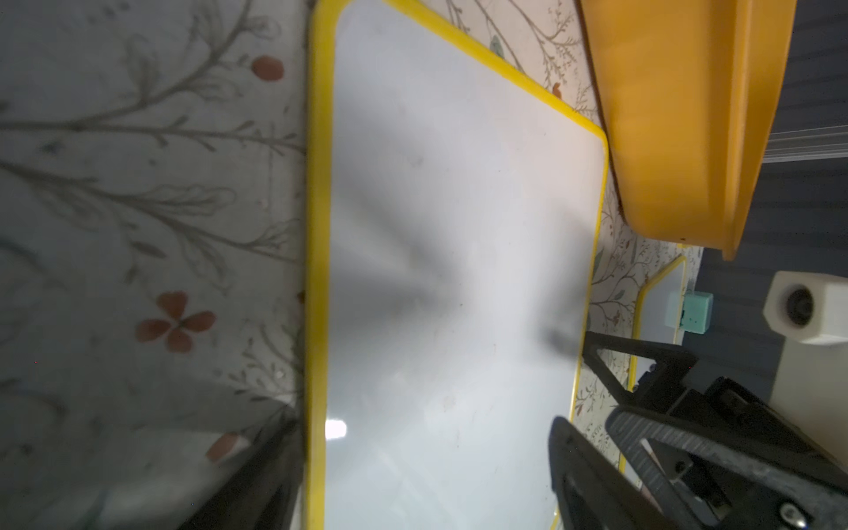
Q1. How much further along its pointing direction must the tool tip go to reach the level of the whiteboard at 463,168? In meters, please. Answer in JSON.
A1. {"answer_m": 0.068}

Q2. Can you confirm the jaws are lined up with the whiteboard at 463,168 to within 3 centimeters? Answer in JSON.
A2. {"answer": false}

